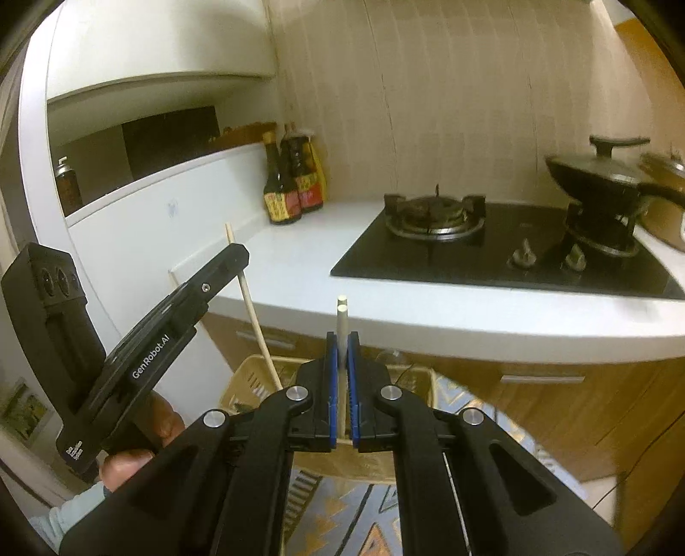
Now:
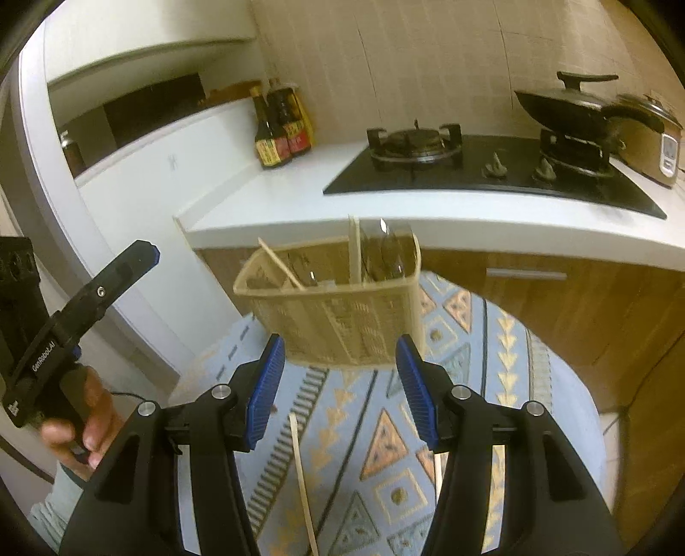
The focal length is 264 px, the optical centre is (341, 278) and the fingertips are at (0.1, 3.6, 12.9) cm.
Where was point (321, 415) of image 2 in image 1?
[309, 520]
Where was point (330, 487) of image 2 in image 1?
out of view
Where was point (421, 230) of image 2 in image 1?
[437, 341]
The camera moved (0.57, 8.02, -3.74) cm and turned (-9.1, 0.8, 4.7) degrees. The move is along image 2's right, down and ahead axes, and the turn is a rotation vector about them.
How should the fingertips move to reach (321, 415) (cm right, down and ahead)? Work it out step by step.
In image 1: (309, 520)
Lens distortion: too large to triangulate
Depth: about 27.9 cm
Right of the camera: about -2.4 cm
Down from the camera: about 16.1 cm
Offset = (right, down, depth) - fingertips = (-2.4, 16.1, 27.9) - (0.1, 3.6, 12.9) = (-2.5, 12.5, 15.0) cm
Would the fingertips close on that exact spot? no
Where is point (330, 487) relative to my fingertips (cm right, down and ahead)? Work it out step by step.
In image 1: out of view, so can't triangulate
Depth: about 21.0 cm
Right of the camera: about -1.2 cm
Down from the camera: about 21.7 cm
Offset = (right, down, depth) - fingertips = (-1.2, 21.7, 21.0) - (0.1, 3.6, 12.9) = (-1.3, 18.1, 8.1) cm
Would the fingertips close on that exact spot? no
